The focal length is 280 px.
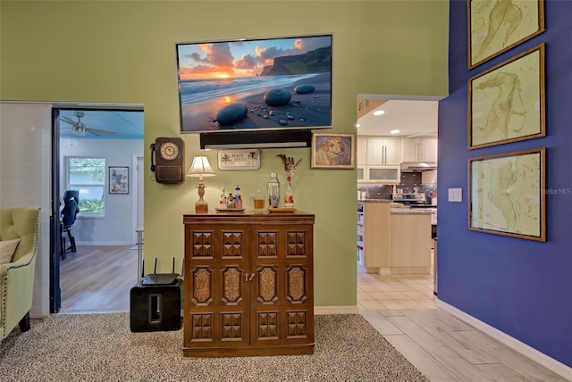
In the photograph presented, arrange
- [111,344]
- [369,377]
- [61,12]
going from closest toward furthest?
[369,377], [111,344], [61,12]

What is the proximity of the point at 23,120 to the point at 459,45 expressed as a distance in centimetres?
419

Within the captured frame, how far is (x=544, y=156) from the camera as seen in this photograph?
1886 millimetres

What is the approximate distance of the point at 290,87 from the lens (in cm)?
236

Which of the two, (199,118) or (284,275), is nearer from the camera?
(284,275)

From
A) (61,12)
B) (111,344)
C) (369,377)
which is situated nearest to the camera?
(369,377)

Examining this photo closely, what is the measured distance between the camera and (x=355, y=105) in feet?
8.90

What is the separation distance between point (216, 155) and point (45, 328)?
6.83 feet

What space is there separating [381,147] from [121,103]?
469cm

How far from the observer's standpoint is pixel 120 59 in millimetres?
2619

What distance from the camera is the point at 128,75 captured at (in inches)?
103

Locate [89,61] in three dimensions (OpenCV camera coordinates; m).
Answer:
(-1.86, -1.23, 2.61)

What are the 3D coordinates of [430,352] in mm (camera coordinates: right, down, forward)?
(1059, 1190, 2020)

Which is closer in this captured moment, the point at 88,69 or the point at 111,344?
the point at 111,344

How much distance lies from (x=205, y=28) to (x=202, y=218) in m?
1.91

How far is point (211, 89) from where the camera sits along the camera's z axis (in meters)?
2.41

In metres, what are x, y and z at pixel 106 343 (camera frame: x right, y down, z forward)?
(-1.38, 1.18, 2.13)

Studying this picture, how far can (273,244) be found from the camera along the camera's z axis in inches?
77.5

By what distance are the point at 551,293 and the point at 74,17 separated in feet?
14.8

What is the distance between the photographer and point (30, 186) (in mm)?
2578

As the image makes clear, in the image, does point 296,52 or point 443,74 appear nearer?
point 296,52

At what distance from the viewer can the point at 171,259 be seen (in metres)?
2.66

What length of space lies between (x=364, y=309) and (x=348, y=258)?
1.93 feet
